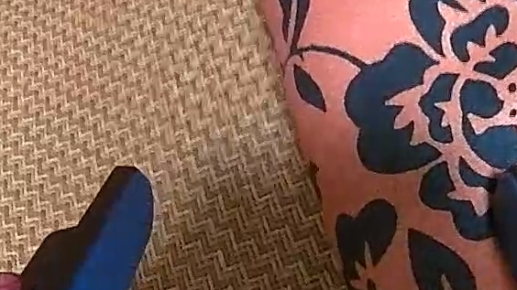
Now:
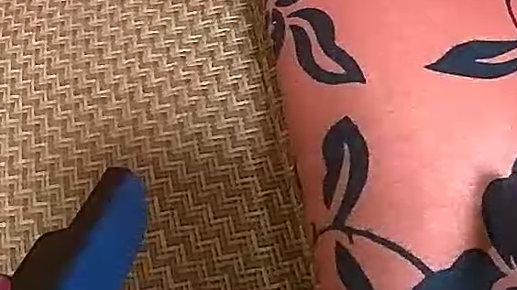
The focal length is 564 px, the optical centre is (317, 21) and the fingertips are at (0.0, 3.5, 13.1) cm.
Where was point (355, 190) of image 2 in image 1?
[301, 18]
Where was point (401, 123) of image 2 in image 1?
out of view
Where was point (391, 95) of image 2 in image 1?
out of view
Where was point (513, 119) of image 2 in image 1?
out of view
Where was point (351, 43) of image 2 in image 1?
out of view
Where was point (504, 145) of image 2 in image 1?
out of view
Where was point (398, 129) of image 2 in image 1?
out of view
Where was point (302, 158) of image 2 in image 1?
[269, 17]
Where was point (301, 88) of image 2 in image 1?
out of view
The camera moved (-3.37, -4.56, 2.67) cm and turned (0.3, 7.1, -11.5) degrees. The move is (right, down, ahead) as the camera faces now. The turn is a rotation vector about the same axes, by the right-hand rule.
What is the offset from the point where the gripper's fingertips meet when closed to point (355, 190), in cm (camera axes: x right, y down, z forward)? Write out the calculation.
Match in image 1: (301, 18)
Lens distortion: small
Corrected for the turn = (301, 18) rotated by (-0.3, -7.1, 11.5) degrees = (232, 11)
Shift in y = 11 - 190 = -179 px
Pixels from centre = 11 - 21 = -10 px
Depth = (focal length · move down - pixels from centre · move ahead) / shift = (564 · (-4.56) - (-10) · 2.67) / (-179) = (-2571.84 - (-26.7)) / (-179) = -2545.14 / (-179) = 14.2 cm
Right of the camera ≈ 1.0 cm
Down from the camera ≈ 4.4 cm
Offset = (right, down, depth) - fingertips = (1.0, 4.4, 14.2) - (0.0, 3.5, 13.1) = (1.0, 0.9, 1.1) cm
Between the fingers? maybe
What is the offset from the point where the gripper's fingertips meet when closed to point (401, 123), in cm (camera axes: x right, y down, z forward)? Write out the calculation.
Match in image 1: out of view, so can't triangulate
Depth by eye ≈ 14.9 cm
Right of the camera = (x - centre x) · depth / focal length = (401 - 317) · 14.9 / 564 = 2.2 cm
Down from the camera = (y - centre y) · depth / focal length = (123 - 21) · 14.9 / 564 = 2.7 cm
Offset = (right, down, depth) - fingertips = (2.2, 2.7, 14.9) - (0.0, 3.5, 13.1) = (2.2, -0.8, 1.8) cm
Between the fingers? no
